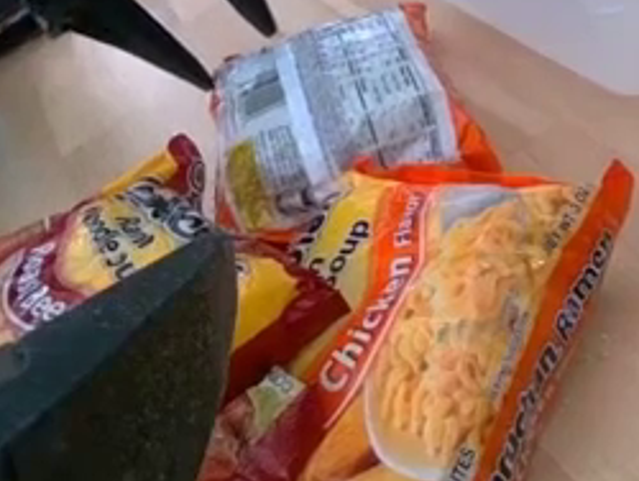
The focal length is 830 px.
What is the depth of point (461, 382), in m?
0.208
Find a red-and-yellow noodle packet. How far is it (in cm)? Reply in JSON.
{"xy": [1, 287], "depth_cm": 26.2}
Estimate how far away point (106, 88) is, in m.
0.534
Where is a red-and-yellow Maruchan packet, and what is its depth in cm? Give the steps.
Location: (336, 98)
Endpoints: (220, 150), (446, 87)
Apparent span = √((446 − 220)² + (150 − 87)²) = 235 px
True span ≈ 9.4 cm
Depth = focal length × true span ÷ apparent span = 830 × 9.4 ÷ 235 = 33.2 cm
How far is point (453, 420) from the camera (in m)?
0.202
